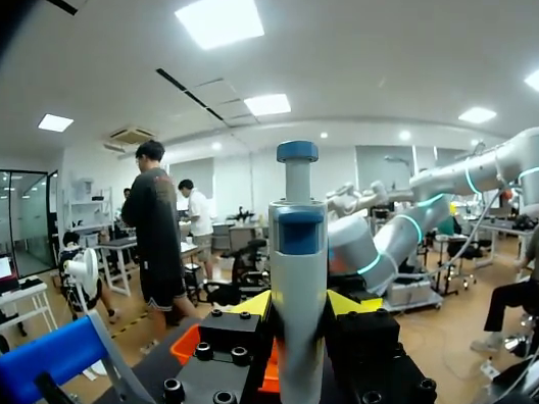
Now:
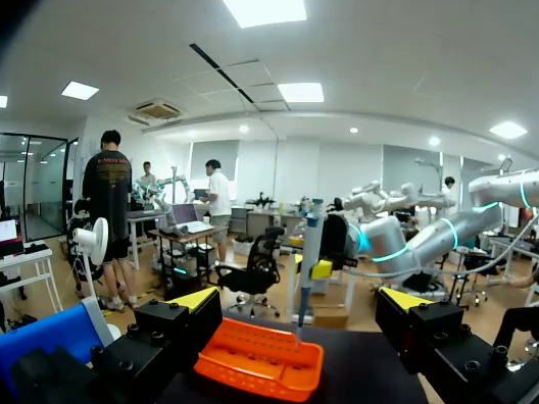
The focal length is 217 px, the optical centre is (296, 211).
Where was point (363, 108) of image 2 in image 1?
[330, 113]
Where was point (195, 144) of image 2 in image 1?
[171, 166]
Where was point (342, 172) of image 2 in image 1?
[317, 178]
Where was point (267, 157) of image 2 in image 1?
[243, 171]
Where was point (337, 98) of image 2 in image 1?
[303, 106]
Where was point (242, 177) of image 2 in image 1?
[220, 193]
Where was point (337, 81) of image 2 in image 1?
[301, 90]
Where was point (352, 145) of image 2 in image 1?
[324, 150]
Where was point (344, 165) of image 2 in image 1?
[318, 171]
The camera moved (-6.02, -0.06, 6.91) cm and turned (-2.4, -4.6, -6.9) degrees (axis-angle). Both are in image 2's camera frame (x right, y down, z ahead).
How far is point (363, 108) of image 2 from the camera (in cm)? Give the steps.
Match in image 1: (330, 113)
Lens distortion: too large to triangulate
Depth ≈ 318.7 cm
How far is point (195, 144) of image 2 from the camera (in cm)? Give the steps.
Match in image 1: (171, 166)
Lens distortion: too large to triangulate
Depth ≈ 555.0 cm
